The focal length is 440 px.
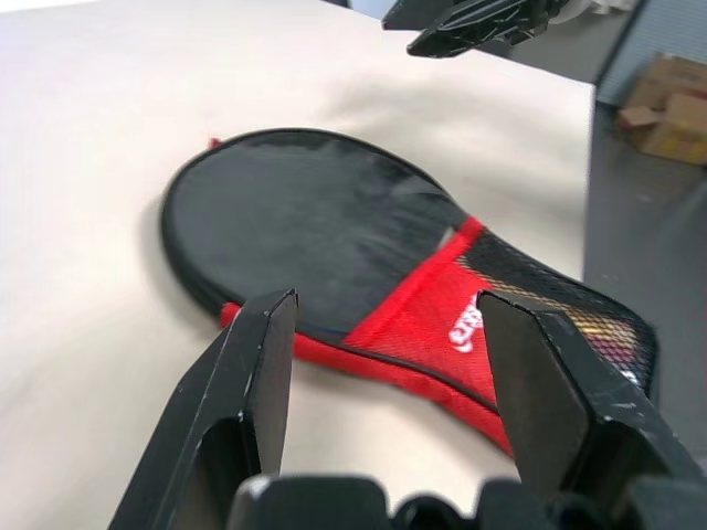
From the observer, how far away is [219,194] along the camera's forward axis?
0.26 meters

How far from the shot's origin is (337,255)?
24.1 cm

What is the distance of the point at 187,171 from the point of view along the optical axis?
269 millimetres

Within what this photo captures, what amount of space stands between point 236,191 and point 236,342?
20.9cm

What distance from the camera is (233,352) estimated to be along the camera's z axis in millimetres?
71

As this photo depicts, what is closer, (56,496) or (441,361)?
(56,496)

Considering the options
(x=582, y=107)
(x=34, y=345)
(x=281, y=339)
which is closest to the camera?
(x=281, y=339)

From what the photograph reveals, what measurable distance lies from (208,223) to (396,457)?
15.5 centimetres

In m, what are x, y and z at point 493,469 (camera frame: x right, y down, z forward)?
(0.056, 0.081, 0.173)

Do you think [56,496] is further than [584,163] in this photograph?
No

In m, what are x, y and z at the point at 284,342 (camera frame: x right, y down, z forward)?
(-0.014, 0.015, 0.087)

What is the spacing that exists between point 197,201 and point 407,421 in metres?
0.17

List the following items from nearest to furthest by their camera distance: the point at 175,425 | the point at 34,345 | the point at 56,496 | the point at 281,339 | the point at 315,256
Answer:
the point at 175,425 < the point at 281,339 < the point at 56,496 < the point at 34,345 < the point at 315,256

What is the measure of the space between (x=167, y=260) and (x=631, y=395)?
8.31 inches

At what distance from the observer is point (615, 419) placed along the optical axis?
63 mm

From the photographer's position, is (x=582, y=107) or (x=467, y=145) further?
(x=582, y=107)

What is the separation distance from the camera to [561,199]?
36.0 cm

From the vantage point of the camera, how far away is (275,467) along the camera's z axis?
73 millimetres

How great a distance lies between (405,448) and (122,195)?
0.699 feet

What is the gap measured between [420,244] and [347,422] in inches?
4.59

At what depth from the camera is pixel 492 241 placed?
10.19 inches

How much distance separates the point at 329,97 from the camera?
432 mm

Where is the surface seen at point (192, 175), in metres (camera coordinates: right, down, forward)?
(-0.098, -0.057, 0.268)
